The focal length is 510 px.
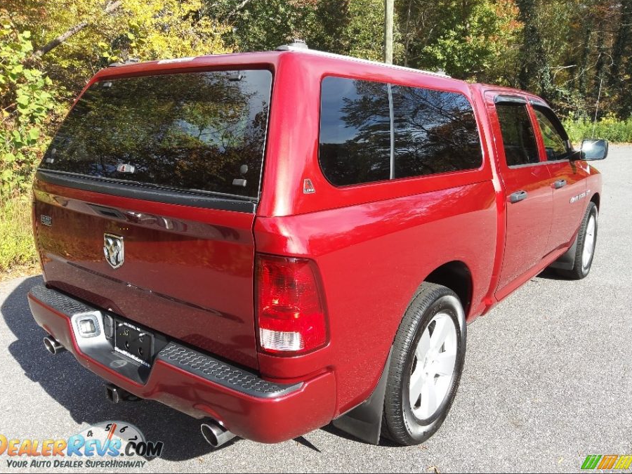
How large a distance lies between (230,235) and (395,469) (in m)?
1.52

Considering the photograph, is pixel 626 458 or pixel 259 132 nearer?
pixel 259 132

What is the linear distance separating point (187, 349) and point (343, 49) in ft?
94.2

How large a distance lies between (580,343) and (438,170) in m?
2.14

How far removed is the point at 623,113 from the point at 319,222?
1580 inches

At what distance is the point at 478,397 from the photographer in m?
3.21

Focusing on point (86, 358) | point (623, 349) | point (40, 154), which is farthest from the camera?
point (40, 154)

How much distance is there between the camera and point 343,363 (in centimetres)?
213

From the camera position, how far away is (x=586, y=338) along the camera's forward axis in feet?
13.2

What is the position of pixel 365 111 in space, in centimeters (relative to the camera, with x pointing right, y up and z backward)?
(23, 57, -233)

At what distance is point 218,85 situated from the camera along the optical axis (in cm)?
222

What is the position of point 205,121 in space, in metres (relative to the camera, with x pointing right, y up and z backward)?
(-0.48, 0.50, -2.20)

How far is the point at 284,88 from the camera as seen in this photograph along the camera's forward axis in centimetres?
200

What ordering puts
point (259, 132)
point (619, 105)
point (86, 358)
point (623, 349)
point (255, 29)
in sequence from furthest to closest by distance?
point (619, 105) → point (255, 29) → point (623, 349) → point (86, 358) → point (259, 132)

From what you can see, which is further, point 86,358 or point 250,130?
point 86,358

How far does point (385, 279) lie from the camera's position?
228cm

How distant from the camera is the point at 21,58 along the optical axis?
6778 millimetres

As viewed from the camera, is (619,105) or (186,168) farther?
(619,105)

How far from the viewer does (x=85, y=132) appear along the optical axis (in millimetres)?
2756

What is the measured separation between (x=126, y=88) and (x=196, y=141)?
0.75 m

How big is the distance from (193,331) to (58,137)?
154 cm

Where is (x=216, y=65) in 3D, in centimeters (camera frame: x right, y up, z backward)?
(-44, 76, -225)

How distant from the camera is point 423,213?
2.53 metres
